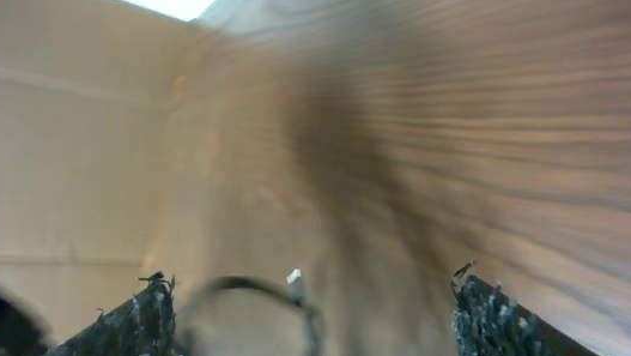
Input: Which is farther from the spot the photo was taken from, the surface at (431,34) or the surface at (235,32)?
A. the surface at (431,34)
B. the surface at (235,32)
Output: B.
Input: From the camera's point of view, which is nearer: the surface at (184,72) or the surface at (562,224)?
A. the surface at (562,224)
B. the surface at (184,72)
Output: A.
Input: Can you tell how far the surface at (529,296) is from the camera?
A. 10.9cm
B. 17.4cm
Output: B.
